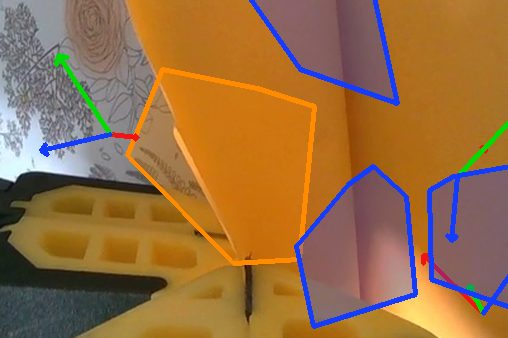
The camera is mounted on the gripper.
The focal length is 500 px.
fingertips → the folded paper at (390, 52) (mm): 55
